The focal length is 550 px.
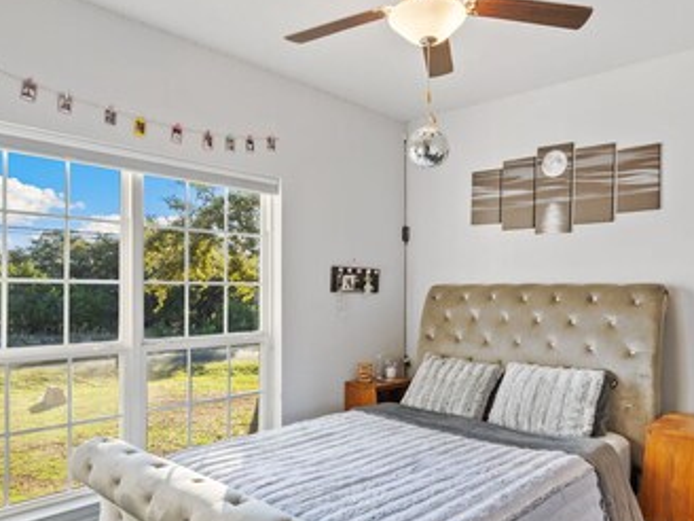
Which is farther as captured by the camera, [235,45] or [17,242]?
[235,45]

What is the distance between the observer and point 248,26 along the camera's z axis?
3.08m

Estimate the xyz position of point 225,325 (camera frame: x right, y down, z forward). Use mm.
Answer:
(-739, 413, 3521)

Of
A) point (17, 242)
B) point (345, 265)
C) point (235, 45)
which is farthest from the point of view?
point (345, 265)

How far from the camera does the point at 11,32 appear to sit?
273 cm

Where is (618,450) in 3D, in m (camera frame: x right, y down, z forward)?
(1.43, 0.99, 2.71)

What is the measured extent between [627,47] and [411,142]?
64.0 inches

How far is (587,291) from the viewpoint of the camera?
3.31m

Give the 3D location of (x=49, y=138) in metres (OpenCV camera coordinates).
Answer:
(-1.40, -0.57, 2.82)

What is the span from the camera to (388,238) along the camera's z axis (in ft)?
14.5

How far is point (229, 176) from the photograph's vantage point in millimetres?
3470

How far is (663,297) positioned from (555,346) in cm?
69

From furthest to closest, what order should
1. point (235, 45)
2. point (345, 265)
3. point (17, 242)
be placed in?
point (345, 265)
point (235, 45)
point (17, 242)

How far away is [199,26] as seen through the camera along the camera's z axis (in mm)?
3122

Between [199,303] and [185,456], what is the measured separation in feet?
3.64

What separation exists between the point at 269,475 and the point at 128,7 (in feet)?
7.84

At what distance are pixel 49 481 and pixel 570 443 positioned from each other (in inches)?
103

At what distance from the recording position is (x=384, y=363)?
4210 mm

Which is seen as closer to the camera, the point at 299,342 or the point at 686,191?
the point at 686,191

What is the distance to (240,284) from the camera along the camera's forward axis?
3.62 meters

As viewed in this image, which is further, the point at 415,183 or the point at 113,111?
the point at 415,183

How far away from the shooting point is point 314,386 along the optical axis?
3.84 meters

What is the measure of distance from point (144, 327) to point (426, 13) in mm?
2205
